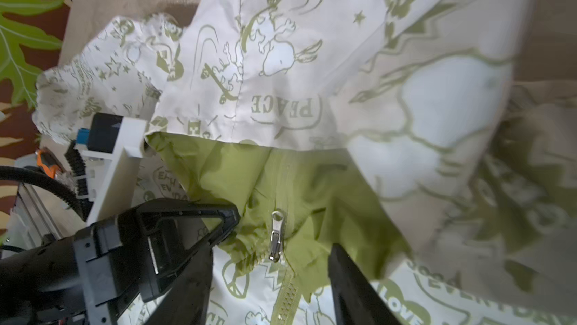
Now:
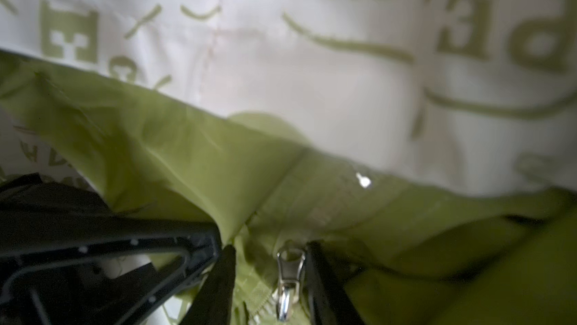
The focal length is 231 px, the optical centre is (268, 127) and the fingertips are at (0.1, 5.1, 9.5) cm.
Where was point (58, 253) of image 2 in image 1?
[172, 213]
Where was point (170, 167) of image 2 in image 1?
[214, 179]
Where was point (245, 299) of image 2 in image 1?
[255, 250]
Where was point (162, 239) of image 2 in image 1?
[211, 211]
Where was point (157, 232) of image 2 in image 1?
[209, 207]
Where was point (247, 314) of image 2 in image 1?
[255, 257]
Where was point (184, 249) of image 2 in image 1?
[221, 217]
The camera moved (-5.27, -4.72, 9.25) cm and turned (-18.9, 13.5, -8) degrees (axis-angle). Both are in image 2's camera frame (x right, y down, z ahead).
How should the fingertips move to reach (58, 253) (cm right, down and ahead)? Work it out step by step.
In image 1: (172, 213)
Lens distortion: small
Corrected for the turn = (172, 213) rotated by (18.9, -13.5, 8) degrees = (101, 120)
Disparity in y = 120 - 253 = -133 px
Pixels from centre = 120 - 127 = -7 px
Depth = (focal length · move down - pixels from centre · move ahead) / disparity = (231 · (-4.72) - (-7) · 9.25) / (-133) = (-1090.32 - (-64.75)) / (-133) = -1025.57 / (-133) = 7.7 cm
Right of the camera ≈ -7.1 cm
Down from the camera ≈ 4.0 cm
From the fingertips = (right, down, depth) - fingertips = (-7.1, 4.0, 7.7) - (0.1, 5.1, 9.5) = (-7.2, -1.1, -1.8) cm
Is that point where the fingertips would close? no
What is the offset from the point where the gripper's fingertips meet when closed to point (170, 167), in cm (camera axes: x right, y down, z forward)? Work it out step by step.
In image 1: (214, 179)
Lens distortion: small, but non-square pixels can throw off triangulation
Depth by eye ≈ 10.0 cm
Right of the camera = (x - centre x) · depth / focal length = (170 - 268) · 10.0 / 231 = -4.2 cm
Down from the camera = (y - centre y) · depth / focal length = (167 - 127) · 10.0 / 231 = 1.7 cm
From the fingertips = (right, down, depth) - fingertips = (-4.2, 1.7, 10.0) - (0.1, 5.1, 9.5) = (-4.3, -3.4, 0.5) cm
Is that point where the fingertips would close? no
